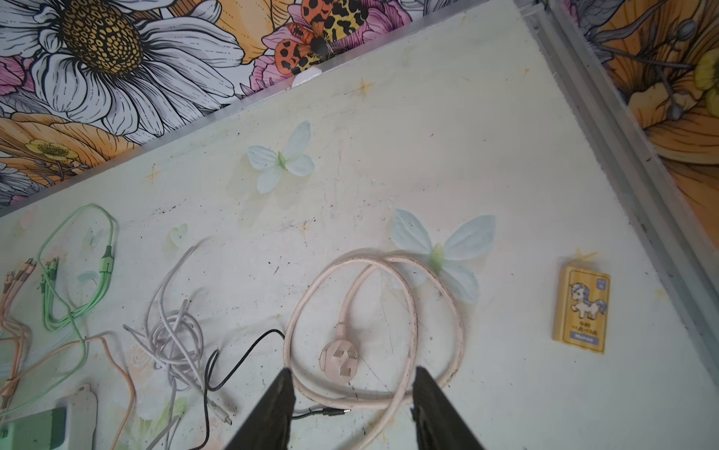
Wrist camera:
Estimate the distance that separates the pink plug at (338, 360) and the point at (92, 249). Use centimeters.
47.6
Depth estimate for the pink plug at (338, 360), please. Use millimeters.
237
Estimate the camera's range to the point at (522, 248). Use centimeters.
24.0
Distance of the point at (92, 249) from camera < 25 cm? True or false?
False.
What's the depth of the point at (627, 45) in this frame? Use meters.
0.273
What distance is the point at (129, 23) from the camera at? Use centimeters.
31.8
